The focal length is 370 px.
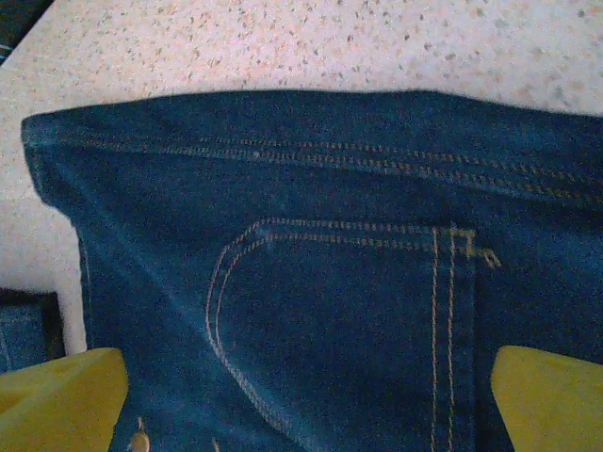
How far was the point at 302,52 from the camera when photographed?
7.08 inches

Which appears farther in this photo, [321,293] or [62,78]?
[62,78]

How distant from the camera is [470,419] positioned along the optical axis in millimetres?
141

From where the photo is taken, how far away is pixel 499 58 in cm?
13.5

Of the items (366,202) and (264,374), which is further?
(264,374)

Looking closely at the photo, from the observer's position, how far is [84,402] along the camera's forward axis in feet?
0.257

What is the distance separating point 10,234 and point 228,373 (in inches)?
13.47

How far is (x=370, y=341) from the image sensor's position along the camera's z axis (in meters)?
0.163

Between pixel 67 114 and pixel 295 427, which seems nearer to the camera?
pixel 295 427

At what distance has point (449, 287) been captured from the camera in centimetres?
14.2

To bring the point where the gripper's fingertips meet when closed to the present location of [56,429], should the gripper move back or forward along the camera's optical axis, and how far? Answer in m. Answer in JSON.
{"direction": "back", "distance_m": 0.023}

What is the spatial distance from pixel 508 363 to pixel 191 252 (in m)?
0.170

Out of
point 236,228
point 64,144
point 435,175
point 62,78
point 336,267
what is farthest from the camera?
point 62,78

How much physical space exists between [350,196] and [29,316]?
32.3 cm

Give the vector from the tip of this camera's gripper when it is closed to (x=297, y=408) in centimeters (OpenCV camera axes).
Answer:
(-0.4, 5.3, 8.6)

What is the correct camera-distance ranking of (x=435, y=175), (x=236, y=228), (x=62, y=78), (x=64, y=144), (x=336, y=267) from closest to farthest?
(x=435, y=175) < (x=336, y=267) < (x=236, y=228) < (x=64, y=144) < (x=62, y=78)

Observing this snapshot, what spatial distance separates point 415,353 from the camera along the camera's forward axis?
15.2 centimetres

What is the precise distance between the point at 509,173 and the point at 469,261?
34mm

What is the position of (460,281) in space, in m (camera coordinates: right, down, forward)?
(0.060, 0.020, 0.140)

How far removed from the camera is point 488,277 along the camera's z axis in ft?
0.442

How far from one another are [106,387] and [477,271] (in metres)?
0.124

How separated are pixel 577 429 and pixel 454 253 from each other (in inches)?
3.13

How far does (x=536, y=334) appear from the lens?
0.129 m

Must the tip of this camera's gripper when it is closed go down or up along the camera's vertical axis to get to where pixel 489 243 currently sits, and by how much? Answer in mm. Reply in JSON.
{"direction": "up", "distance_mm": 30}

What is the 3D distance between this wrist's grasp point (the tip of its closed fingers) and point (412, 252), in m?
0.075

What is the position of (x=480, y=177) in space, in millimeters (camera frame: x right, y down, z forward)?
(65, -19, 134)

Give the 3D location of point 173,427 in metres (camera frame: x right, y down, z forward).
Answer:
(-0.087, 0.134, 0.247)
